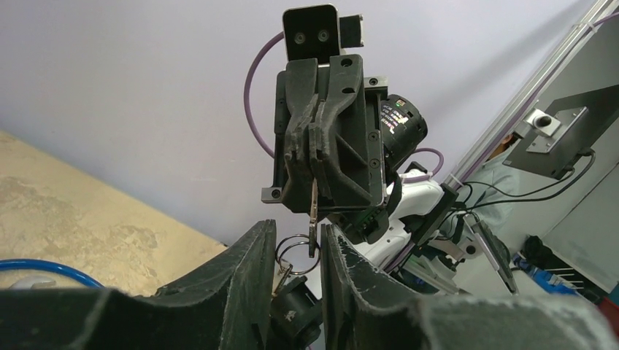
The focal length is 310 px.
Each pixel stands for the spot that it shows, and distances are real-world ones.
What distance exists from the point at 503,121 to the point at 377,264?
0.453 metres

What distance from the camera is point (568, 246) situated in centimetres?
257.5

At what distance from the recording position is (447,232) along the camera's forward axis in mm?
845

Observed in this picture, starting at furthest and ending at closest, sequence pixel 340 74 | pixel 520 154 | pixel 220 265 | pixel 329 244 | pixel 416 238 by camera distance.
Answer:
pixel 520 154 → pixel 416 238 → pixel 340 74 → pixel 329 244 → pixel 220 265

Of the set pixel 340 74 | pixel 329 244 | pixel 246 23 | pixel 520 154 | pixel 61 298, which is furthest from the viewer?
pixel 520 154

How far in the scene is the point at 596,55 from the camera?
2.255 m

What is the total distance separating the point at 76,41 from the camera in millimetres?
607

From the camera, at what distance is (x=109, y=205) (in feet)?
1.987

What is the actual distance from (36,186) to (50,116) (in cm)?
19.4

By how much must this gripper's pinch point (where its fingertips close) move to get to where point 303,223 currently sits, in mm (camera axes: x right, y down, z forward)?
(-20, 89, 628)

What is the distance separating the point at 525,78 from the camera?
0.681m

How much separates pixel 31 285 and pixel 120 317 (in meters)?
0.511

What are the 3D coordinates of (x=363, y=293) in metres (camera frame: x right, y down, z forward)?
(0.011, 0.026, 0.069)

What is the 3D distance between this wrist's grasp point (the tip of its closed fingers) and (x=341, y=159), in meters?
0.049

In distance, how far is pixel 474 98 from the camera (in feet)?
2.265

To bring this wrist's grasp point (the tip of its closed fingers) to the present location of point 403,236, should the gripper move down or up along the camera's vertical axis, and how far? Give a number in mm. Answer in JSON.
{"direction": "down", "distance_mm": 73}

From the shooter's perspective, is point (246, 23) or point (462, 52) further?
point (462, 52)

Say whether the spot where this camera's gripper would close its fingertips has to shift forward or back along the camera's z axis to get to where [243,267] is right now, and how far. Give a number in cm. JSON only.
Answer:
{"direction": "back", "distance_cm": 6.0}

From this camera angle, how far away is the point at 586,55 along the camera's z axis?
2.258 meters

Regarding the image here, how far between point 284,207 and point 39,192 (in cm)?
46.0

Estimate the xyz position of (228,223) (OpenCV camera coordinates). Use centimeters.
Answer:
(-20.9, 11.1, 76.0)

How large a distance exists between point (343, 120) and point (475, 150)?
24.94 inches

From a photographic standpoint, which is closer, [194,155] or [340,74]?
[340,74]

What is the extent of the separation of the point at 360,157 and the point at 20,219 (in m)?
0.554

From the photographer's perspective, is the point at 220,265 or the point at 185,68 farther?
the point at 185,68

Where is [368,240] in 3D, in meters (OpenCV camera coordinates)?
(0.058, 0.068, 0.336)

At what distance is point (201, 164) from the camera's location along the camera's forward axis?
70.6cm
